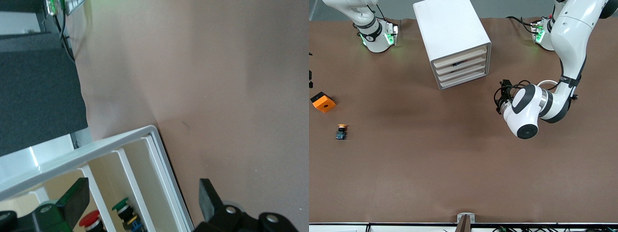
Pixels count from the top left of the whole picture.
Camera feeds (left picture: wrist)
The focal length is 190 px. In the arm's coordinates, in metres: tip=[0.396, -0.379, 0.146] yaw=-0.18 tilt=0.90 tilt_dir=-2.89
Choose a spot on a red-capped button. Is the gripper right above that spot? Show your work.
Red-capped button: pixel (90, 219)
Going straight down, the gripper lands at: (232, 131)
Error right in the picture ~ -0.142 m
Error up in the picture ~ -0.163 m
Picture right, in the arm's axes = (cos(yaw), sin(yaw)) = (cos(-0.18), sin(-0.18)) = (0.984, -0.179)
Picture up, in the arm's axes = (-sin(yaw), cos(yaw)) = (0.179, 0.984)
Move = error right * picture right + error up * picture up = -0.142 * (0.984, -0.179) + (-0.163) * (0.179, 0.984) = (-0.169, -0.135) m
Goal = tip + move = (0.396, -0.379) + (-0.169, -0.135) = (0.227, -0.514) m
Distance to move = sqrt((-0.169)**2 + (-0.135)**2) = 0.216 m
Lined up (within 0.02 m)? 0.216 >= 0.02, so no
